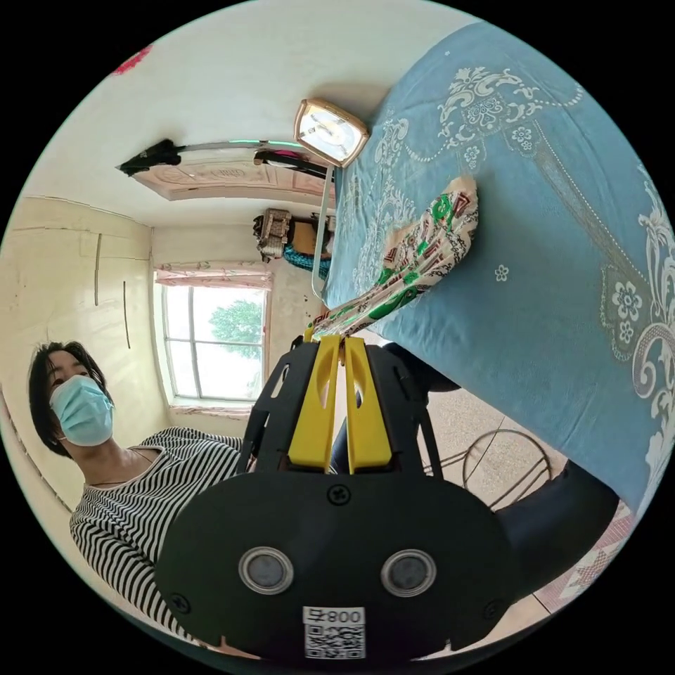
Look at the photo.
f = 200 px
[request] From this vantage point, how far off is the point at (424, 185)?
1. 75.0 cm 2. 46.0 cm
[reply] 2. 46.0 cm
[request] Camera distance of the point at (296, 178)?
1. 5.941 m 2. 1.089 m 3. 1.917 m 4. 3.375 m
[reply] 3. 1.917 m
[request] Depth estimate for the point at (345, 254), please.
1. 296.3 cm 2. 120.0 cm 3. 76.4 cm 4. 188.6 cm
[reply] 2. 120.0 cm
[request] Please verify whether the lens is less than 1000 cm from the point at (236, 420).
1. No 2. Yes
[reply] 2. Yes
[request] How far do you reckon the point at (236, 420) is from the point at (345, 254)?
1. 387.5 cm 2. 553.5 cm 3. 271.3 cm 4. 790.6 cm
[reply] 2. 553.5 cm
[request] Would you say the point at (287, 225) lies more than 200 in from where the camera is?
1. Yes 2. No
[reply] 2. No
